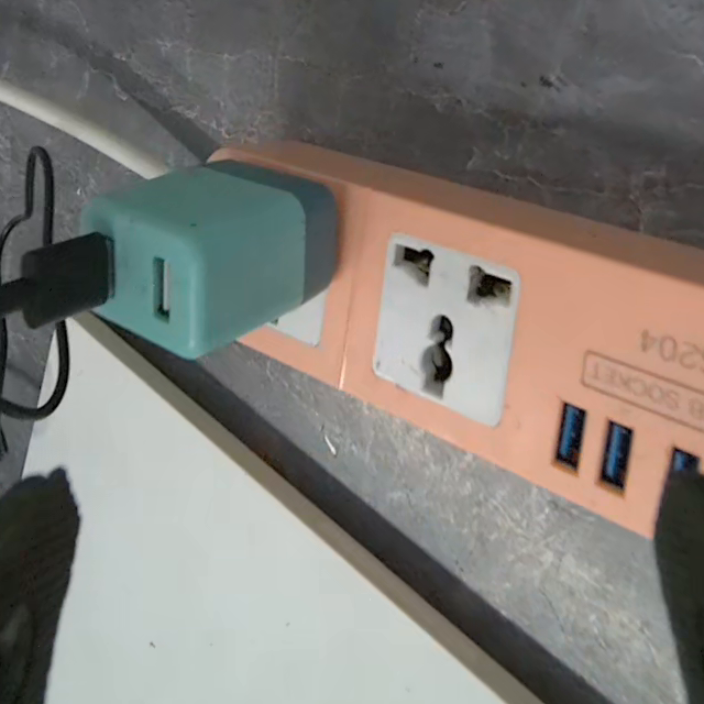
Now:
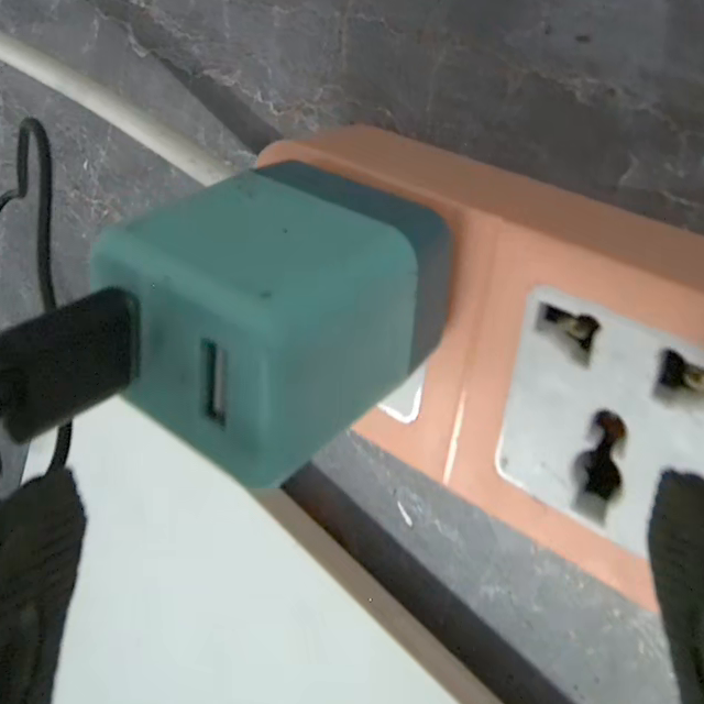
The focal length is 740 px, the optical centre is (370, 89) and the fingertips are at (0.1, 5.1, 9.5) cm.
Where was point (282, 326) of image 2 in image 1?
[205, 244]
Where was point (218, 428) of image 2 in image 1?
[165, 321]
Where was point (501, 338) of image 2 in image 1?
[372, 274]
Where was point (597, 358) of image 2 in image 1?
[432, 278]
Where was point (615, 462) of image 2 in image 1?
[448, 352]
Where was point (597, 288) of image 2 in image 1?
[430, 230]
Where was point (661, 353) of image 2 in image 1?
[470, 269]
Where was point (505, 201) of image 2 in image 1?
[374, 178]
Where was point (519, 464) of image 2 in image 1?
[388, 364]
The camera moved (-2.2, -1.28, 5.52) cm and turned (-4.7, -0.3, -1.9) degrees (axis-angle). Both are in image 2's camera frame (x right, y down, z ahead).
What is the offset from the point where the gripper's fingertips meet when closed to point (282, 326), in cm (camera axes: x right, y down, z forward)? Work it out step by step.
In image 1: (205, 244)
Lens distortion: small
Corrected for the turn = (205, 244) rotated by (4.7, 0.3, 1.9) degrees = (207, 176)
Parallax in y = 176 - 326 = -150 px
Pixels from centre = 176 - 89 = 87 px
Depth = (focal length * move down - pixels from centre * move ahead) / parallax = (740 * (-1.28) - 87 * 5.52) / (-150) = (-947.2 - 480.24) / (-150) = -1427.44 / (-150) = 9.5 cm
Right of the camera: about -1.1 cm
Down from the camera: about 2.8 cm
From the fingertips = (right, down, depth) - fingertips = (-1.1, 2.8, 9.5) - (0.1, 5.1, 9.5) = (-1.2, -2.3, 0.0) cm
Would closing now pinch that exact spot? no
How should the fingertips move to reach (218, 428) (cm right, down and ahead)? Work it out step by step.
In image 1: (165, 321)
Lens distortion: small
Corrected for the turn = (165, 321) rotated by (4.7, 0.3, 1.9) degrees = (167, 249)
Parallax in y = 249 - 428 = -179 px
Pixels from centre = 249 - 89 = 160 px
Depth = (focal length * move down - pixels from centre * move ahead) / parallax = (740 * (-1.28) - 160 * 5.52) / (-179) = (-947.2 - 883.2) / (-179) = -1830.4 / (-179) = 10.2 cm
Right of the camera: about -2.1 cm
Down from the camera: about 4.4 cm
From the fingertips = (right, down, depth) - fingertips = (-2.1, 4.4, 10.2) - (0.1, 5.1, 9.5) = (-2.2, -0.7, 0.7) cm
Would closing now pinch that exact spot? maybe
